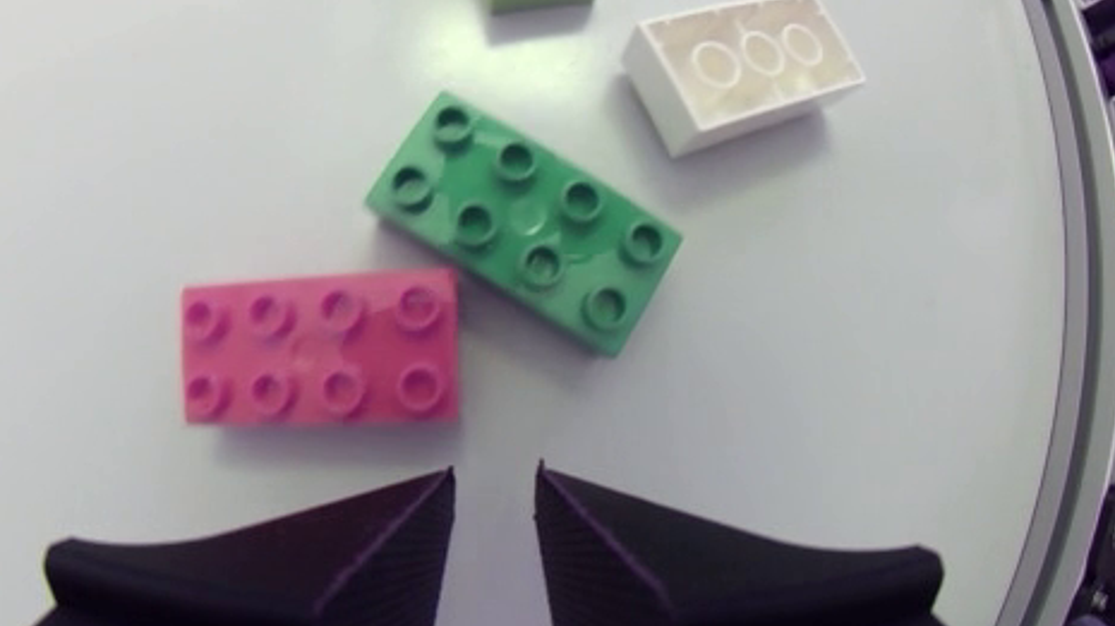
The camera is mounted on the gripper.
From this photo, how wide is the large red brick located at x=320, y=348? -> approximately 3.0 centimetres
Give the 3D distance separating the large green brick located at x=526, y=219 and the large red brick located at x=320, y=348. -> approximately 5.0 centimetres
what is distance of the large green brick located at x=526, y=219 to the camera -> approximately 11.2 centimetres
